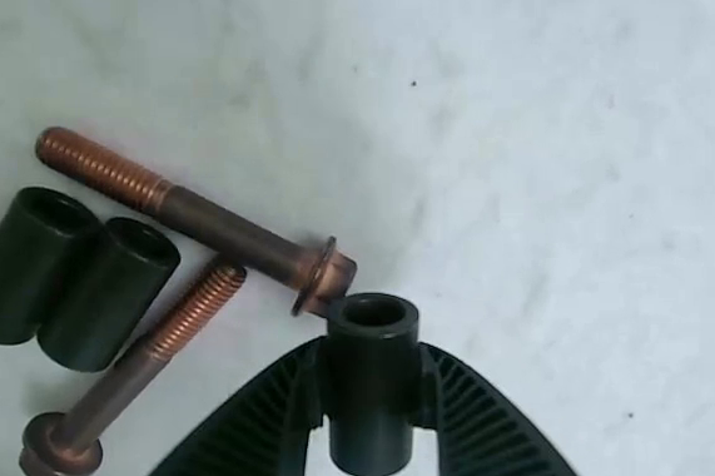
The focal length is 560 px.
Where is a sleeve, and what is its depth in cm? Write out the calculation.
Location: (375, 410)
Opposite edges: (321, 386), (422, 386)
Apparent size = 422 - 321 = 101 px
Physical size ~ 2.2 cm
Depth = focal length * physical size / apparent size = 560 * 2.2 / 101 = 12.2 cm
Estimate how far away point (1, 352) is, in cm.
14.5
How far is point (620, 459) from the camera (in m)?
0.16
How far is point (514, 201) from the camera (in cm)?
13.6
